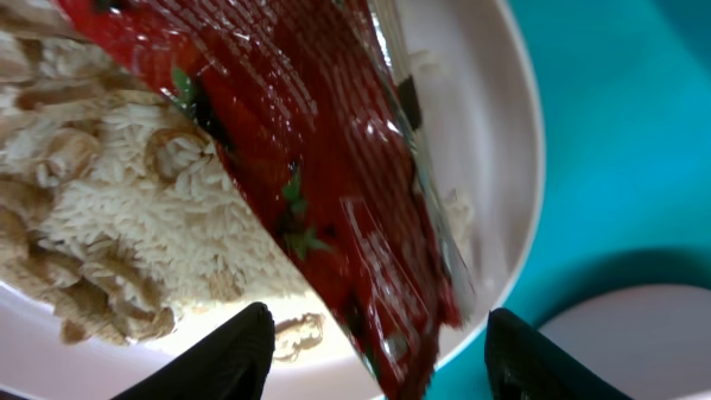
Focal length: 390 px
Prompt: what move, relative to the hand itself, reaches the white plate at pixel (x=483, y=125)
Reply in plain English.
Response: 2.7 cm right, 4.3 cm up and 2.4 cm forward to reach the white plate at pixel (x=483, y=125).

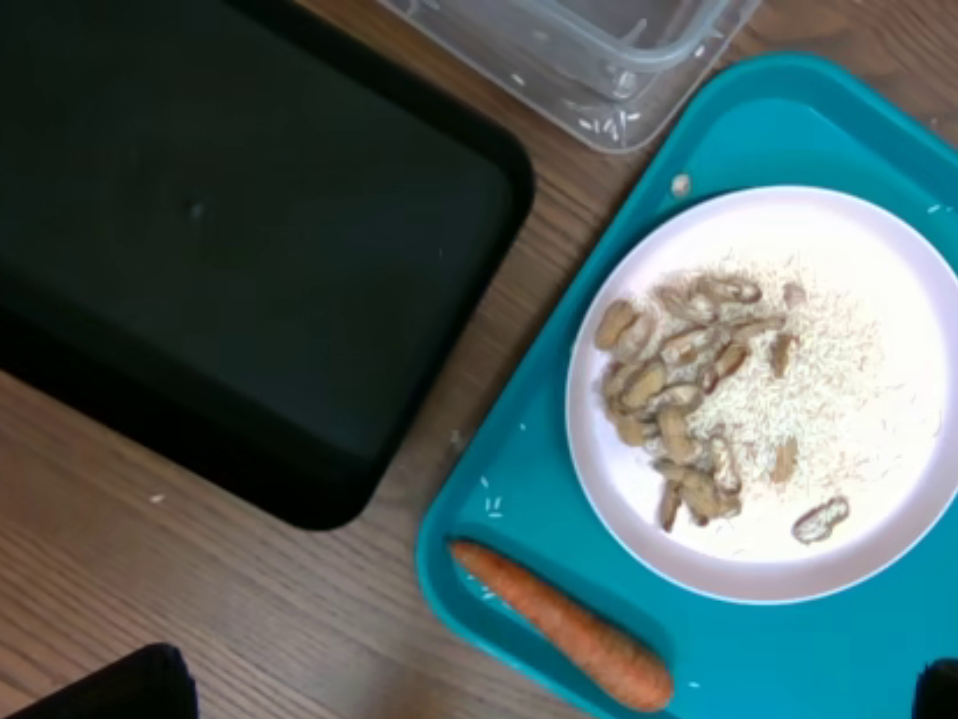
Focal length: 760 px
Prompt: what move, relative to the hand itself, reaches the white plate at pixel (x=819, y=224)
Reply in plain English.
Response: 11.6 cm right, 0.4 cm up and 26.6 cm forward to reach the white plate at pixel (x=819, y=224).

